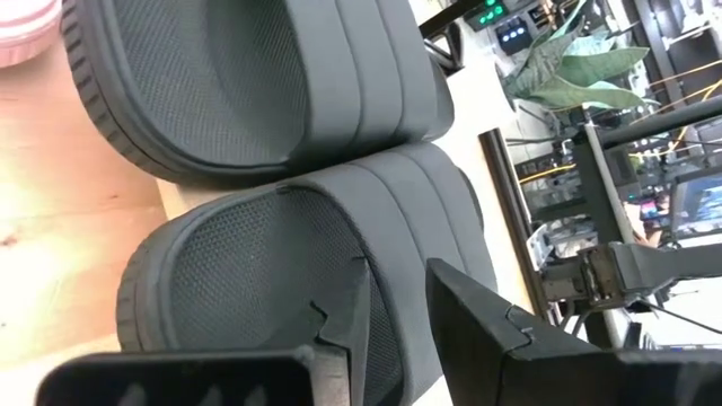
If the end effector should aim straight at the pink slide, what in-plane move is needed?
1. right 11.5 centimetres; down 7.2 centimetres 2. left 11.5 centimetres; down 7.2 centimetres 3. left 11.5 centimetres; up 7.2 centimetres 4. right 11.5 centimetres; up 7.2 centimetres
3.
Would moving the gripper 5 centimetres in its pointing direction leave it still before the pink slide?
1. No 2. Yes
1.
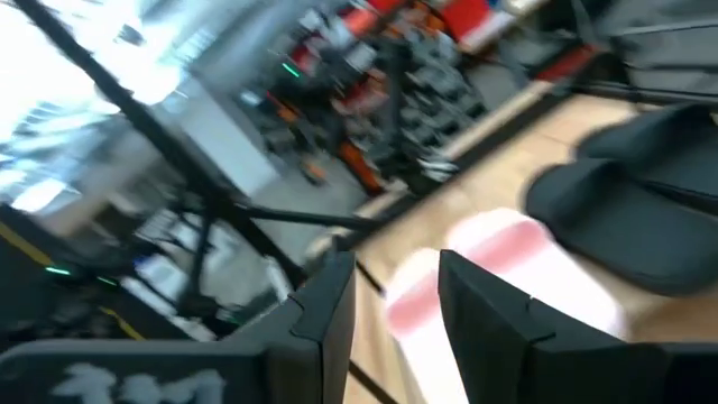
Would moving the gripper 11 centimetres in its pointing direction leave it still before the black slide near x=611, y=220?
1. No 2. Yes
2.
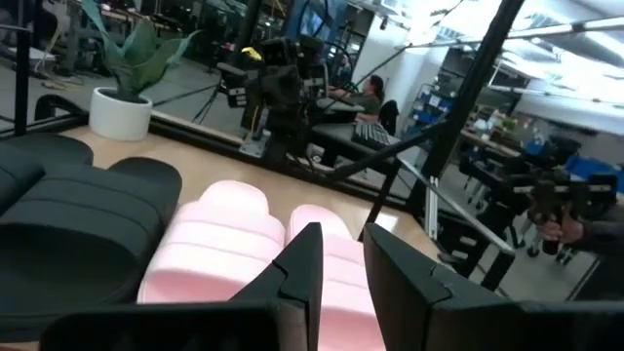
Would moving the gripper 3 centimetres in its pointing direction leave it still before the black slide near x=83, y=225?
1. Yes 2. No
1.
